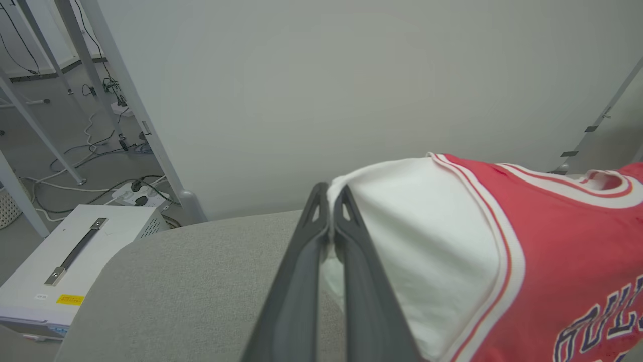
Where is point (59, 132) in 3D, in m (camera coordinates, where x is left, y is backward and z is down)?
(1.571, -1.396, -0.239)

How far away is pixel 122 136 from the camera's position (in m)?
1.32

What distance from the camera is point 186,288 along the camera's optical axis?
13.54 inches

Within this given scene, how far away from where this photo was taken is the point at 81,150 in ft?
4.08

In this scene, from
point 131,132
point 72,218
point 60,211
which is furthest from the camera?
point 131,132

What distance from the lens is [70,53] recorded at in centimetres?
221.2

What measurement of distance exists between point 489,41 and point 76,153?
178.6 centimetres

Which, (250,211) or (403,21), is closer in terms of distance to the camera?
(403,21)

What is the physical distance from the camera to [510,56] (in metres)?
0.53

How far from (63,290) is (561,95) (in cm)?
130.7

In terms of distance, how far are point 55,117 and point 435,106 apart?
89.11 inches

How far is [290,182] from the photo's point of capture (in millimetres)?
689

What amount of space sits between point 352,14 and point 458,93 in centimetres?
31.5

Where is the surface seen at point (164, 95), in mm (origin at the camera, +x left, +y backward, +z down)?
(320, -495, -157)

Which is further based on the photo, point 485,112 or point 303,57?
point 485,112

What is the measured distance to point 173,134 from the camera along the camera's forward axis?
55.5cm

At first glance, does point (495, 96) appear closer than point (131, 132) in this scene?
Yes

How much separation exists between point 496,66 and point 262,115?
0.54m

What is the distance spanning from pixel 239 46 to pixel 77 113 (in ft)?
6.12

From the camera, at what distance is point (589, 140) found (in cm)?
73.7

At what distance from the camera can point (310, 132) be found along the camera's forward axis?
595mm

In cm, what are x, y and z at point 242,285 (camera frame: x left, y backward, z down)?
(11.1, -34.5, 16.0)

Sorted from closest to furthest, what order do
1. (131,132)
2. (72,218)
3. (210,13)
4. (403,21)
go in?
(210,13) < (403,21) < (72,218) < (131,132)
